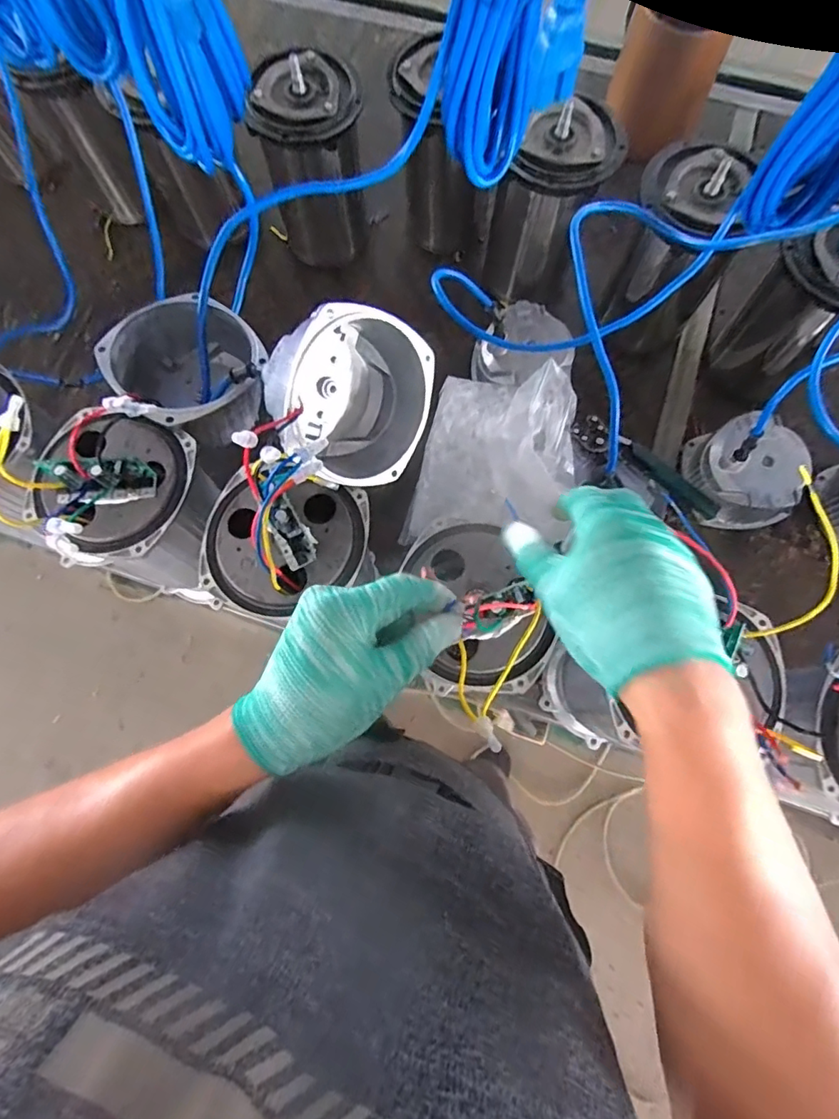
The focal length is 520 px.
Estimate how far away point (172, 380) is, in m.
0.463
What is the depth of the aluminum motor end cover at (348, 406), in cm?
44.3
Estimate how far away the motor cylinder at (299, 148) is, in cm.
68.5
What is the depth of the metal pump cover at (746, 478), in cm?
63.9
